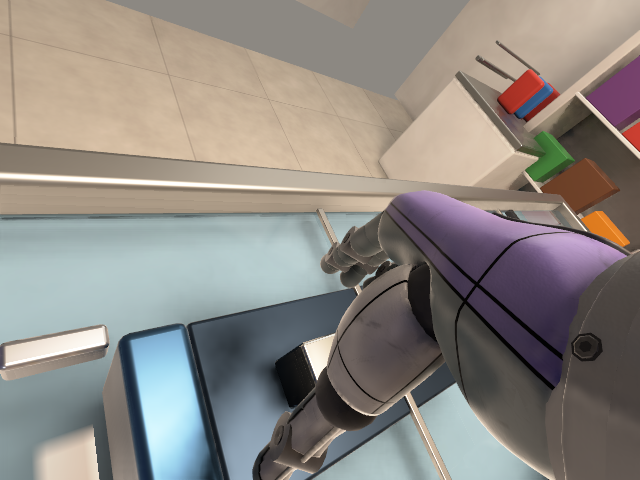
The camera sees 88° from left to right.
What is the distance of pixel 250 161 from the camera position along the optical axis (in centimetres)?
167.8

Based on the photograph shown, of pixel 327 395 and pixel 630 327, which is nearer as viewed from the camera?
pixel 630 327

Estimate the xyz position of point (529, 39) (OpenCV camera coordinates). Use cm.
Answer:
(158.0, -151.2, 248.6)

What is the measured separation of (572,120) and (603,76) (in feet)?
1.21

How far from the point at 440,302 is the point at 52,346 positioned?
0.17 meters

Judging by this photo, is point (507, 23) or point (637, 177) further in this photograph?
point (507, 23)

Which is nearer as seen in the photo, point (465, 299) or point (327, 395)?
point (465, 299)

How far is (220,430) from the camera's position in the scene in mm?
231

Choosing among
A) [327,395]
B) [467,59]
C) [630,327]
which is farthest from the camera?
[467,59]

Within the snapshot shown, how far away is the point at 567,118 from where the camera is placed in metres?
2.02

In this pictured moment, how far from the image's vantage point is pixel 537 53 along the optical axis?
2.45 m

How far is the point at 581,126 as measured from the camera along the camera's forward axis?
84.49 inches

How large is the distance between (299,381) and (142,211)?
0.693 feet

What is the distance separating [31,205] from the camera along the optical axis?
25.5 cm

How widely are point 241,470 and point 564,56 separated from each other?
122.72 inches

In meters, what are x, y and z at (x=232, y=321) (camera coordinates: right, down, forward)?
(-0.074, 0.069, 0.279)

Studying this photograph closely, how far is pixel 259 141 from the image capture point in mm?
1807

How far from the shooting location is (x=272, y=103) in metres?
2.09

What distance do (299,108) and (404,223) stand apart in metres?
2.31

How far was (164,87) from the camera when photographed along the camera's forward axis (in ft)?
5.38

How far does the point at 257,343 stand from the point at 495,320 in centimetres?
24.7

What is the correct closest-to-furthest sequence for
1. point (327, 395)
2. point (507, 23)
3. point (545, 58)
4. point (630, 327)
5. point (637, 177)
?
point (630, 327) → point (327, 395) → point (637, 177) → point (545, 58) → point (507, 23)

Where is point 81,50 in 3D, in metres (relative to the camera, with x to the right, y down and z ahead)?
(-1.073, -0.853, 1.483)
